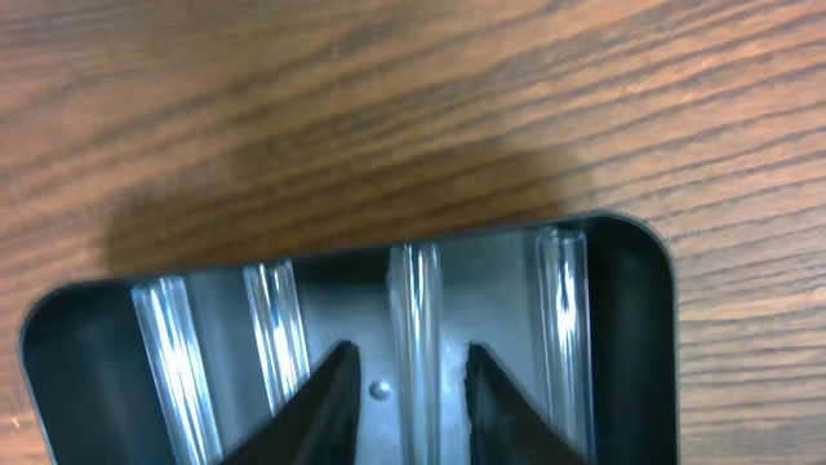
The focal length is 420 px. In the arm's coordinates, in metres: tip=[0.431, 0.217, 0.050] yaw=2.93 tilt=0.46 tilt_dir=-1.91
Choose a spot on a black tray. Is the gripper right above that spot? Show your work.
Black tray: at (631, 337)
Spot straight below the gripper: (417, 291)
Offset right in the picture ≈ 0.071 m
Offset up in the picture ≈ -0.011 m
Picture right, in the arm's axes = (cos(yaw), sin(yaw)) = (cos(2.93), sin(2.93)) = (-0.978, 0.210)
Picture up, in the arm's axes = (-sin(yaw), cos(yaw)) = (-0.210, -0.978)
Move = offset right × picture right + offset up × picture up = 0.071 × (-0.978, 0.210) + (-0.011) × (-0.210, -0.978) = (-0.067, 0.026) m
New position = tip + move = (0.431, 0.217) + (-0.067, 0.026) = (0.364, 0.243) m
Length of the move = √((-0.067)² + 0.026²) = 0.072 m
Lined up (within 0.02 m)? 0.072 ≥ 0.02, so no
